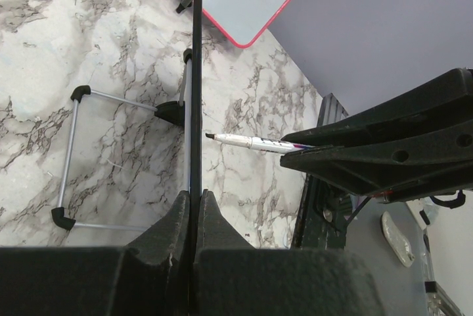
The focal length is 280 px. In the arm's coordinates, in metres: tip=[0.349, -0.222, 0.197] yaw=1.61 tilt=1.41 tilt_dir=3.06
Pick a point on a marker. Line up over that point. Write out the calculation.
Marker: at (261, 144)
Spot straight below the gripper: (92, 251)
Error right in the image ≈ 0.062 m
Error up in the image ≈ 0.060 m
Image right, in the arm's axes = (cos(yaw), sin(yaw)) = (cos(1.61), sin(1.61)) = (-0.039, 0.999)
Image up, in the arm's axes = (-sin(yaw), cos(yaw)) = (-0.999, -0.039)
Move = error right · image right + error up · image up = 0.062 · (-0.039, 0.999) + 0.060 · (-0.999, -0.039) = (-0.062, 0.060) m
Target = tip + move = (0.349, -0.222) + (-0.062, 0.060) = (0.287, -0.162) m
Distance to move = √((-0.062)² + 0.060²) = 0.086 m
Lined up already (within 0.02 m)? 0.086 ≥ 0.02, so no
